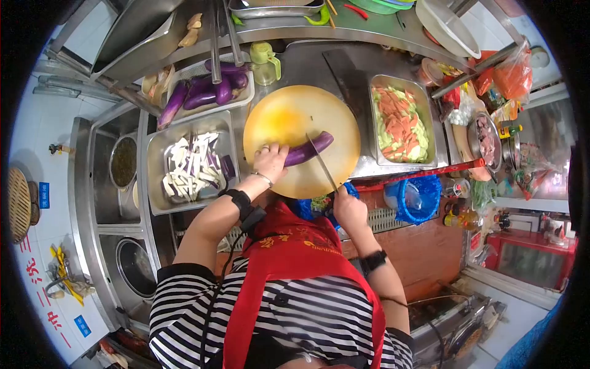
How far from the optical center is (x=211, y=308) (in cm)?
17.5

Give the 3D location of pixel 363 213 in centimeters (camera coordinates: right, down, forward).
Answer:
(15.9, 6.0, 42.2)

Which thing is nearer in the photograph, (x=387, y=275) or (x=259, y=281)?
(x=259, y=281)

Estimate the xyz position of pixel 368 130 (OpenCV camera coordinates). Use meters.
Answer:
(0.241, -0.193, 0.584)

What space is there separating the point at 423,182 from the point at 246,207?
129.5 cm

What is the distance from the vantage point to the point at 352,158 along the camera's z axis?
22.44 inches

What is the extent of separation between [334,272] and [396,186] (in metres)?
1.109

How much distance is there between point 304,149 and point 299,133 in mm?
70

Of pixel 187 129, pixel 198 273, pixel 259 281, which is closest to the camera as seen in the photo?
pixel 259 281

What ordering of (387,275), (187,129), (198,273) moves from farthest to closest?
(187,129) → (387,275) → (198,273)

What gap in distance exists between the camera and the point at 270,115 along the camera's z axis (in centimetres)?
56.2

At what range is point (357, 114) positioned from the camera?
578mm

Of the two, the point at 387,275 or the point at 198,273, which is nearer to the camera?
the point at 198,273

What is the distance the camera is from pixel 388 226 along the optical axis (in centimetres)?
146.5

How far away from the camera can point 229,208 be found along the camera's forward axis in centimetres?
38.0

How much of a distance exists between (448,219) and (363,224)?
64.85 inches

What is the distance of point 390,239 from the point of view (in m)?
1.494

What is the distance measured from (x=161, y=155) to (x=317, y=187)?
1.780 feet

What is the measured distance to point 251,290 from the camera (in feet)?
0.657

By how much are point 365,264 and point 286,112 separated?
19.16 inches

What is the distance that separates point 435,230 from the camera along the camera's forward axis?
4.800 ft

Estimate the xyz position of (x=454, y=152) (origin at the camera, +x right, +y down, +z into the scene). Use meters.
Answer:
(0.716, -0.157, 0.618)
